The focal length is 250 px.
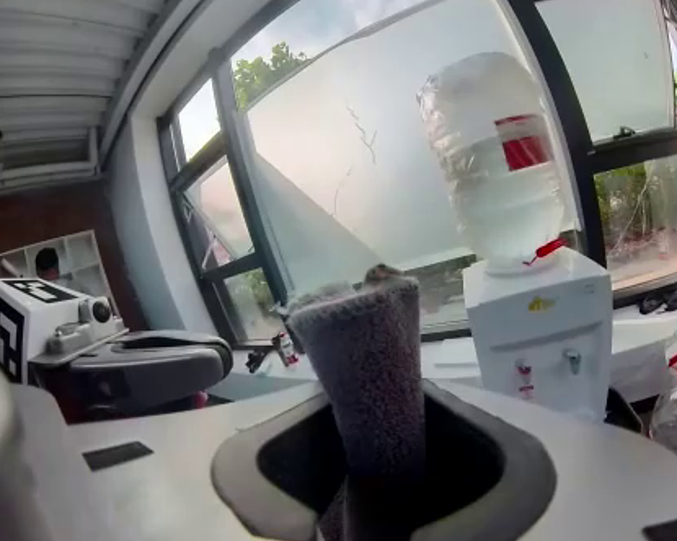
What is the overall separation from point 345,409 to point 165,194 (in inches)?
99.40

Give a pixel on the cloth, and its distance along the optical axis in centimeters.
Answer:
[367, 373], 6.9 centimeters

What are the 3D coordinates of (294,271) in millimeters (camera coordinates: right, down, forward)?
(-286, 6, 1621)

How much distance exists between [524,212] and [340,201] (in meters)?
1.016

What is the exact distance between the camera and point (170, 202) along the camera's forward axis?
6.558 ft

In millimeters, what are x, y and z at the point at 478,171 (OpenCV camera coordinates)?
(260, -189, 398)

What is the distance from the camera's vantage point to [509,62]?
319mm

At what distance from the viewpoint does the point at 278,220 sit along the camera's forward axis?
1.562 metres

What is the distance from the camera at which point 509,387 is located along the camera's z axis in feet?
1.495

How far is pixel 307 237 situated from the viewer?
1.481 metres

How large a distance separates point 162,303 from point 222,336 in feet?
1.978

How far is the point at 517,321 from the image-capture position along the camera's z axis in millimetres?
401

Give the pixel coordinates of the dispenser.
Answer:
(542, 325)

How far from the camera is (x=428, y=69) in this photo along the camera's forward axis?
2.834ft

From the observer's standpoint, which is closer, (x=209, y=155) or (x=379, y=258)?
(x=379, y=258)

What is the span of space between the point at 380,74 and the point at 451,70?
81.3 cm

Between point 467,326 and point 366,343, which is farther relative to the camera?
point 467,326

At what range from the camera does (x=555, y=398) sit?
1.371 feet

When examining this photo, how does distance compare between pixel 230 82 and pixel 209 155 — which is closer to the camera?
pixel 230 82
